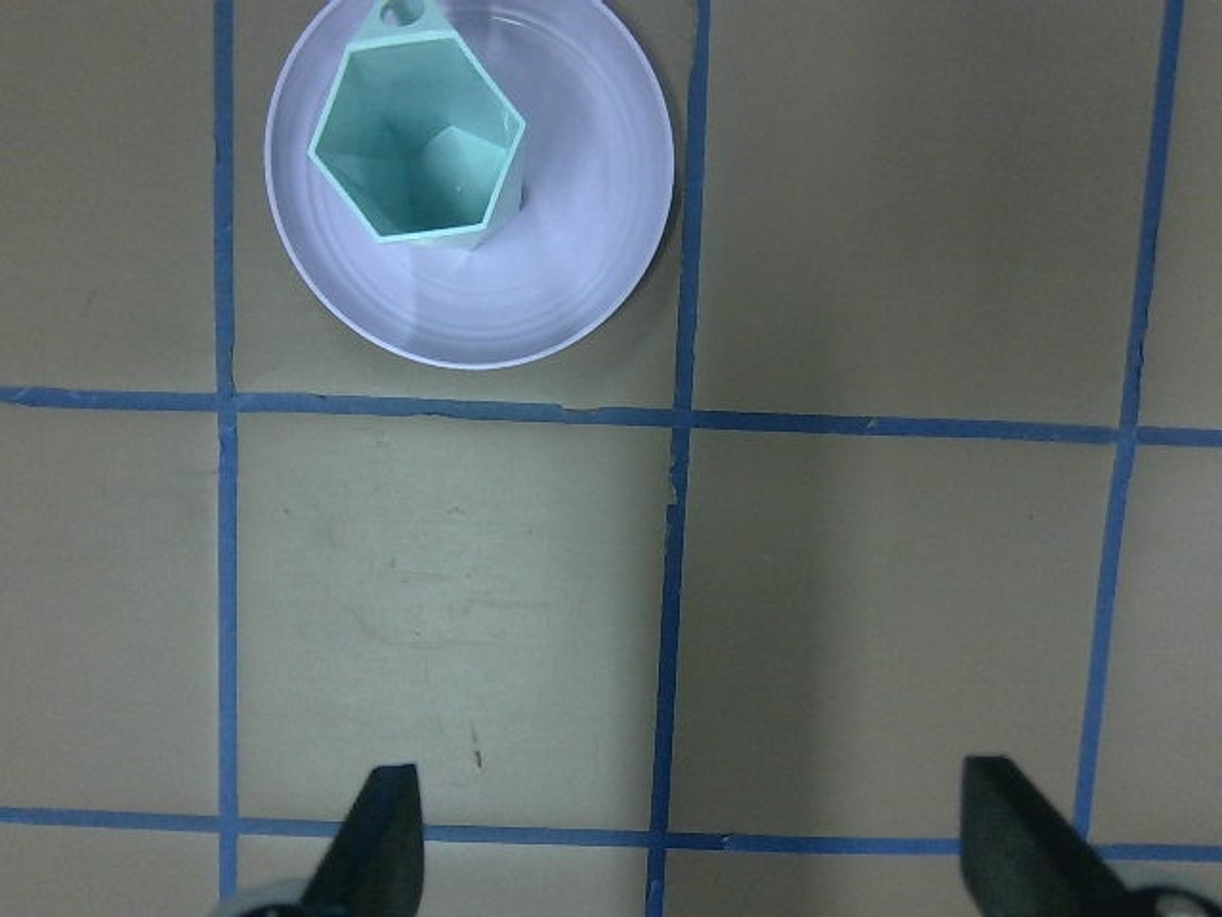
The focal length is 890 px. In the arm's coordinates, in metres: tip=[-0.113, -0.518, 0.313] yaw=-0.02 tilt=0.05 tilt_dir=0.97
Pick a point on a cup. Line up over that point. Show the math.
Cup: at (415, 142)
Where the gripper would land: (629, 522)
Offset right in the image ≈ -0.103 m
Offset up in the image ≈ 0.198 m
Image right, in the arm's axes = (cos(yaw), sin(yaw)) = (cos(-0.02), sin(-0.02)) = (1.000, -0.020)
Image up, in the arm's axes = (-sin(yaw), cos(yaw)) = (0.020, 1.000)
Move = offset right × image right + offset up × image up = -0.103 × (1.000, -0.020) + 0.198 × (0.020, 1.000) = (-0.099, 0.200) m
New position = tip + move = (-0.113, -0.518) + (-0.099, 0.200) = (-0.212, -0.318) m
Distance to move = √((-0.099)² + 0.200²) = 0.223 m
Lined up already (within 0.02 m)? 0.223 ≥ 0.02, so no
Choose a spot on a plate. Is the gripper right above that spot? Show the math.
Plate: at (571, 230)
Where the gripper would land: (629, 522)
Offset right in the image ≈ -0.027 m
Offset up in the image ≈ 0.155 m
Image right, in the arm's axes = (cos(yaw), sin(yaw)) = (cos(-0.02), sin(-0.02)) = (1.000, -0.020)
Image up, in the arm's axes = (-sin(yaw), cos(yaw)) = (0.020, 1.000)
Move = offset right × image right + offset up × image up = -0.027 × (1.000, -0.020) + 0.155 × (0.020, 1.000) = (-0.024, 0.156) m
New position = tip + move = (-0.113, -0.518) + (-0.024, 0.156) = (-0.137, -0.362) m
Distance to move = √((-0.024)² + 0.156²) = 0.158 m
Lined up (within 0.02 m)? 0.158 ≥ 0.02, so no
